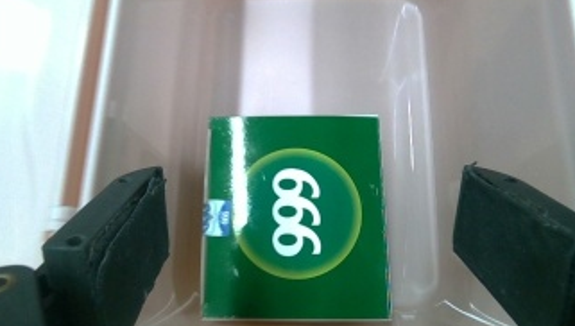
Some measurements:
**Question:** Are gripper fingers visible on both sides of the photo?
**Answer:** Yes, a dark gripper finger shows on the left and another on the right.

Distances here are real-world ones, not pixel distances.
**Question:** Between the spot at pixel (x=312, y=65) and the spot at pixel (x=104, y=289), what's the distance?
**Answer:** 22.2 cm.

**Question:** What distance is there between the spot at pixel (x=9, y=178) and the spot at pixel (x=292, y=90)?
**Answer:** 16.8 cm.

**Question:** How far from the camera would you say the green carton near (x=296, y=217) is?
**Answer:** 15.9 cm.

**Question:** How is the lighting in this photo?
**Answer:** The scene is brightly lit, with shiny reflections on some of the surfaces.

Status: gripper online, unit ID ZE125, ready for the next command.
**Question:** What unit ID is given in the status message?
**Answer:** The unit ID is ZE125.

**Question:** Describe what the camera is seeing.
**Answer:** A green box with white digits inside a lighter green circle sits in what looks like a pale, translucent plastic container. Two dark gripper fingers are open on either side of it. A brown strip and a pale surface can be seen along the left side.

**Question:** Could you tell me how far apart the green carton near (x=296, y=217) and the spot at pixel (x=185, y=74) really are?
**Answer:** 9.8 cm.

